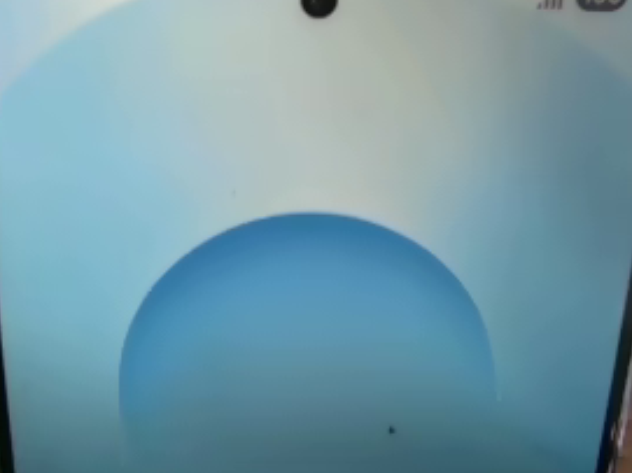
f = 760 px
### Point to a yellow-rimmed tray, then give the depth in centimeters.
I can't see the yellow-rimmed tray here.

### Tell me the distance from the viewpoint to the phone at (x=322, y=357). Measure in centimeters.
8.4 centimetres.

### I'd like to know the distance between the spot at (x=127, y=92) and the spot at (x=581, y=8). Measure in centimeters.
4.6 centimetres.

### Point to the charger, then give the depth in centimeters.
This photo doesn't show any charger.

